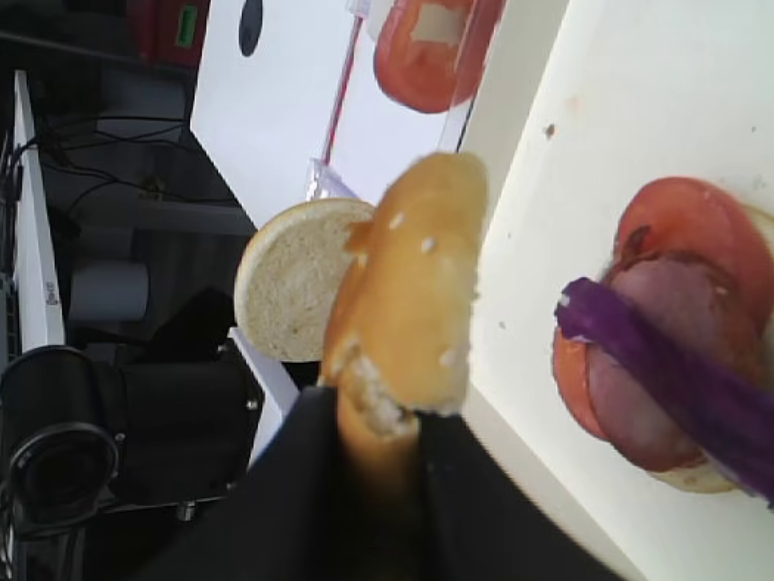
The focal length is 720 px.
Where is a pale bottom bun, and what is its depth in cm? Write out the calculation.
Pixel: (294, 261)
Endpoints: (265, 353), (319, 201)
Size in pixels = √((319 − 265)² + (353 − 201)²) = 161 px
Actual size ≈ 8.4 cm
Depth = focal length × actual size / size in pixels = 720 × 8.4 / 161 = 37.6 cm
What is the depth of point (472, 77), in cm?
31.1
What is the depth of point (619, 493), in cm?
26.1
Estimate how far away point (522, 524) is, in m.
0.078
